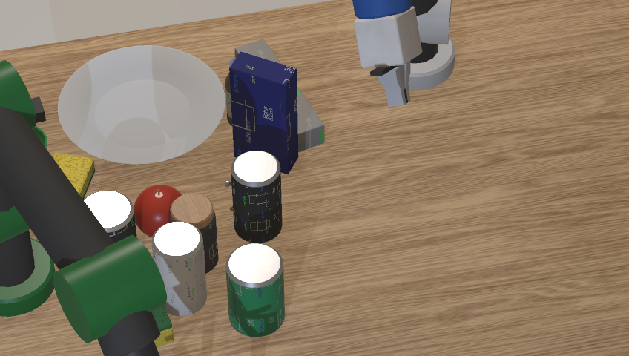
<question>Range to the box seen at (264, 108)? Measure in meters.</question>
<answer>2.67</answer>
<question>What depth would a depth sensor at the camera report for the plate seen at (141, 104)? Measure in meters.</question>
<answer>2.84</answer>
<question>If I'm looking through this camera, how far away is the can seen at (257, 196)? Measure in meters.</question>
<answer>2.59</answer>
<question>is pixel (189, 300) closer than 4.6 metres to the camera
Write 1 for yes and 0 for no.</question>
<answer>1</answer>
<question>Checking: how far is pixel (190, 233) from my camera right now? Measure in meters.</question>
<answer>2.51</answer>
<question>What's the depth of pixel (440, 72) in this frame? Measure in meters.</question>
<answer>2.84</answer>
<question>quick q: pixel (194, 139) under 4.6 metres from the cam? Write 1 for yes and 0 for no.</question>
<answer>1</answer>
